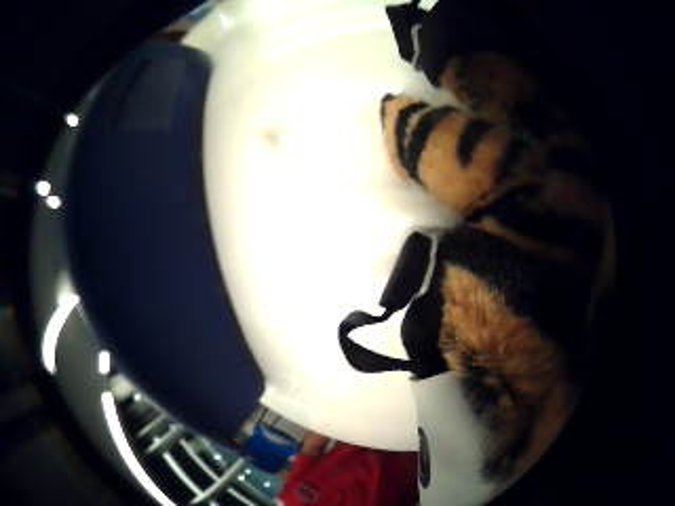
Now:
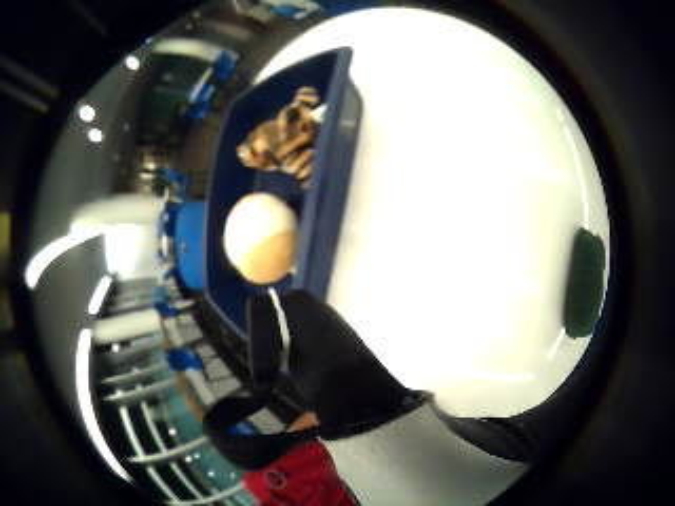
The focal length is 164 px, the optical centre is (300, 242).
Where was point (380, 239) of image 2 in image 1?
[305, 278]
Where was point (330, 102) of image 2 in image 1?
moved
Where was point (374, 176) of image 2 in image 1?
[263, 158]
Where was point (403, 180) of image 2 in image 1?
[321, 147]
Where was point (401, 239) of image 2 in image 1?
[344, 274]
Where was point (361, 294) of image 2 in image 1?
[306, 352]
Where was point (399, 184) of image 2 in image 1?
[314, 159]
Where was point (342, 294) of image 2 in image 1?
[282, 350]
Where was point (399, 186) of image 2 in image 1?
[315, 164]
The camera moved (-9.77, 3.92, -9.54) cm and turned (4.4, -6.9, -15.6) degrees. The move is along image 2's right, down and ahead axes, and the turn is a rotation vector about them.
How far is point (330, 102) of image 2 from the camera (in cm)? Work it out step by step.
Same point in image 1: it moved, so can't triangulate
Estimated depth ≈ 13.0 cm
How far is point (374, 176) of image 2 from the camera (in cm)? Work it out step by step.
Same point in image 1: (263, 158)
Lens distortion: too large to triangulate
Estimated depth ≈ 20.1 cm
